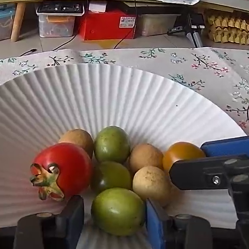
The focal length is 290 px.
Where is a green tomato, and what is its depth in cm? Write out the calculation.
Position in the image: (118, 210)
Opposite edges: (118, 187), (118, 236)
Size in pixels = 236 − 187 = 49 px
Real size ≈ 2.8 cm
Depth = focal length × real size / size in pixels = 290 × 2.8 / 49 = 16.6 cm
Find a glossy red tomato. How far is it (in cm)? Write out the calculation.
Position in the image: (67, 169)
Opposite edges: (32, 184), (90, 158)
Size in pixels = √((90 − 32)² + (184 − 158)²) = 64 px
Real size ≈ 3.8 cm
Depth = focal length × real size / size in pixels = 290 × 3.8 / 64 = 17.2 cm
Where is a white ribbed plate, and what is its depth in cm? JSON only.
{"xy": [84, 93], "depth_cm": 24.3}
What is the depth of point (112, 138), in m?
0.202
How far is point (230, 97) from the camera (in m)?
0.325
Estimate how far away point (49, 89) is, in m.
0.233
